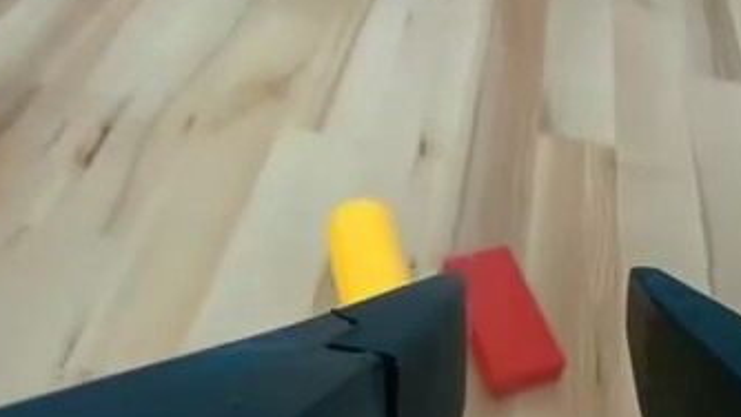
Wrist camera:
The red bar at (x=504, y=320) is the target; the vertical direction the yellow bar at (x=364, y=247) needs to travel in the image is down.
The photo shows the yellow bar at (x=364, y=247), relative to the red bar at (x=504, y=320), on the left.
